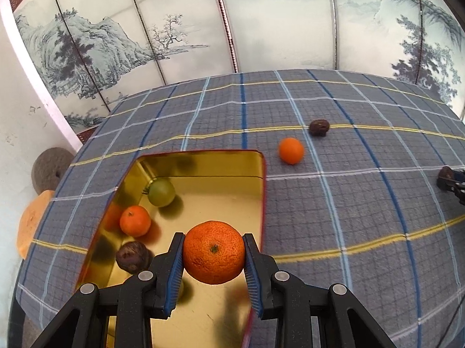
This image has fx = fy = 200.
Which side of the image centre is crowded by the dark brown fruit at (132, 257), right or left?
left
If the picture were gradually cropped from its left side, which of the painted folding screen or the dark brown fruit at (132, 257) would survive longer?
the painted folding screen
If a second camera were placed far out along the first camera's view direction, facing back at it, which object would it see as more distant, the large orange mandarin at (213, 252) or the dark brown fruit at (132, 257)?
the large orange mandarin
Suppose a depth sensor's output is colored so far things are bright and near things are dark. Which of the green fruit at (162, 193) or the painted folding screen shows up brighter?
the painted folding screen
